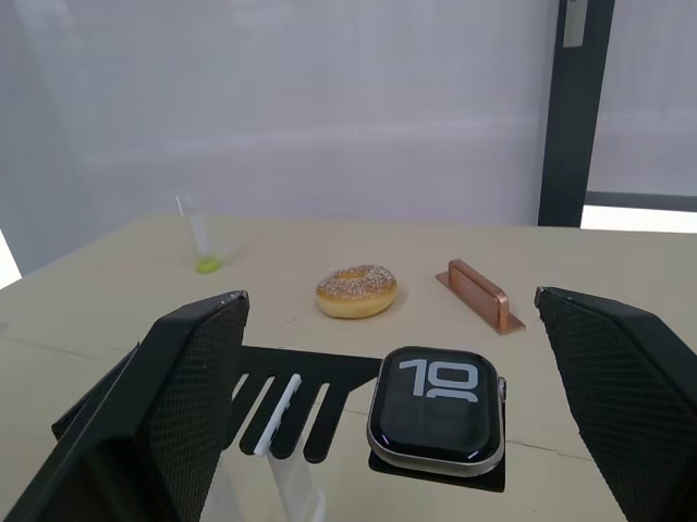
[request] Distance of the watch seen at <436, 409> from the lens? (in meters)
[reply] Depth: 0.116m.
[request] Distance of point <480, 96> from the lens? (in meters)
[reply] Depth: 0.737m.
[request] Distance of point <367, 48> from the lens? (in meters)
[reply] Depth: 0.758m.
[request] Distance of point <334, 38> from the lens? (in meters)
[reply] Depth: 0.766m.
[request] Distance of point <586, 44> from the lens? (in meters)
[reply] Depth: 0.618m.
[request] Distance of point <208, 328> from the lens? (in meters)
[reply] Depth: 0.078m.
